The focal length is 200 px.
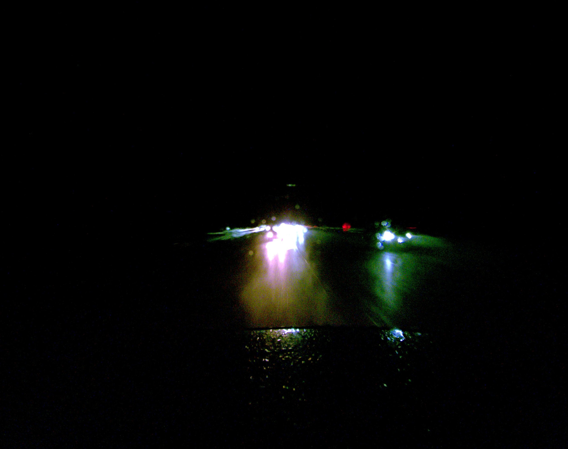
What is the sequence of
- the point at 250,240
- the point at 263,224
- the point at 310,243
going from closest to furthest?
the point at 310,243 → the point at 250,240 → the point at 263,224

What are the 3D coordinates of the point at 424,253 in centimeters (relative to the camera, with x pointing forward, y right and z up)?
(1050, 735, -138)

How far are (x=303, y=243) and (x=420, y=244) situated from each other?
28.6 feet

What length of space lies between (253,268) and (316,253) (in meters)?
4.57

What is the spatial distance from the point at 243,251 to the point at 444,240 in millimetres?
16400

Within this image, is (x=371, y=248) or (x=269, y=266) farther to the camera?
(x=371, y=248)

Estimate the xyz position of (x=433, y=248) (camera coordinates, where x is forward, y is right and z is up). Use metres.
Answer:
(12.35, 9.19, -1.31)

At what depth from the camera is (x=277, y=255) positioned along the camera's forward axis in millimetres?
11085

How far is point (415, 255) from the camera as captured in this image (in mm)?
9894

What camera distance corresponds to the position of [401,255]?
9.77 meters

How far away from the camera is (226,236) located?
68.1ft

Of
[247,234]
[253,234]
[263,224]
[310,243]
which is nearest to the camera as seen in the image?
[310,243]

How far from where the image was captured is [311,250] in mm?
12906

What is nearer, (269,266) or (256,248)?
(269,266)

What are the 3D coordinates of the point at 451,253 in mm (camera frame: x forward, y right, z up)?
(10132, 8460, -1357)

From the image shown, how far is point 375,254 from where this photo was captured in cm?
1069

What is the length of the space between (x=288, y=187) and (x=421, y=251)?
19.7 meters

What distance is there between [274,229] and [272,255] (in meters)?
10.5

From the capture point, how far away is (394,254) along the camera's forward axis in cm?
1031

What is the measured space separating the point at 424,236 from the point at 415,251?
9908 millimetres

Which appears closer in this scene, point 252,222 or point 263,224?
point 252,222

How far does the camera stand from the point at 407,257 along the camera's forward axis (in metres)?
9.50

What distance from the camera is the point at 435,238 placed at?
1772 centimetres
